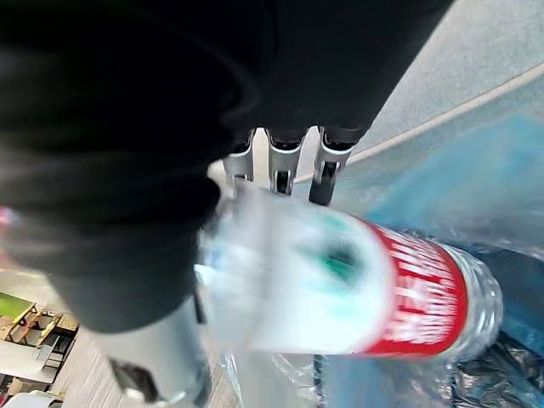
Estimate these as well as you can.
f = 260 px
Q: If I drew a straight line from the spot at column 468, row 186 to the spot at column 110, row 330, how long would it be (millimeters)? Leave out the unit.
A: 188
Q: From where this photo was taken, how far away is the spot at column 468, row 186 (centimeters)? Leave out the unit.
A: 15.1
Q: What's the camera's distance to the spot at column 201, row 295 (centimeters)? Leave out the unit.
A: 8.6
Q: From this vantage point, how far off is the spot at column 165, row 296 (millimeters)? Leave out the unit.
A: 66
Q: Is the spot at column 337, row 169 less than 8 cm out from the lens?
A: Nope
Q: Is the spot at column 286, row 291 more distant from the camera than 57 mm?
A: Yep
